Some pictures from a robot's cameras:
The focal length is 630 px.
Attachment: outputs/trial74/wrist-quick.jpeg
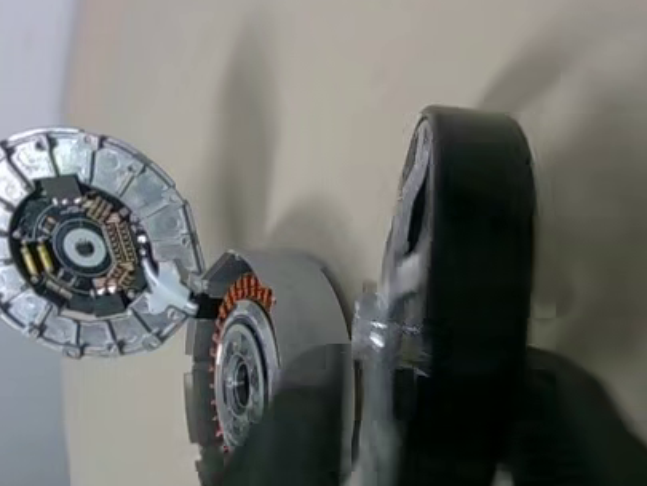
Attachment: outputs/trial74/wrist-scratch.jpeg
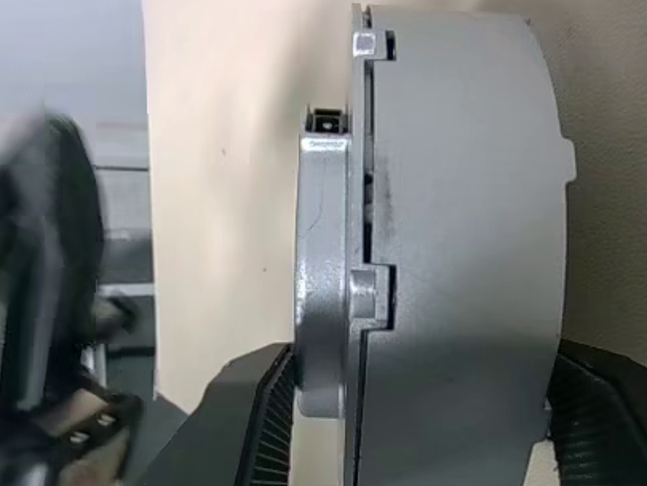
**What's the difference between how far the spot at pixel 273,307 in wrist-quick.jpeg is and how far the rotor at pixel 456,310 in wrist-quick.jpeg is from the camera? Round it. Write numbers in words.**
thirteen centimetres

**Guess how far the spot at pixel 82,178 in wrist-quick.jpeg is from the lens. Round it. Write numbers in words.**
twenty-three centimetres

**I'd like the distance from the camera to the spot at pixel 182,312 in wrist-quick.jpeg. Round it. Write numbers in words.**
twenty-five centimetres

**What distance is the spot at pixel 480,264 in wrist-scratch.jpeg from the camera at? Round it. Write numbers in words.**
eight centimetres

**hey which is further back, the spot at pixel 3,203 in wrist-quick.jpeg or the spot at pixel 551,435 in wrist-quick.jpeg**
the spot at pixel 3,203 in wrist-quick.jpeg

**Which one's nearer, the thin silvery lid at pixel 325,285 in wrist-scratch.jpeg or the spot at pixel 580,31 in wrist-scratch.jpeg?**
the thin silvery lid at pixel 325,285 in wrist-scratch.jpeg

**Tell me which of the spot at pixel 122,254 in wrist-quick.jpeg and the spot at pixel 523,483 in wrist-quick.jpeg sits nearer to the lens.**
the spot at pixel 523,483 in wrist-quick.jpeg

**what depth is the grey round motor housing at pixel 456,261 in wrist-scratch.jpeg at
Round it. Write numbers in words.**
eight centimetres

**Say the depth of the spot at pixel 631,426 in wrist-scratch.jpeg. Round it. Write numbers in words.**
seven centimetres

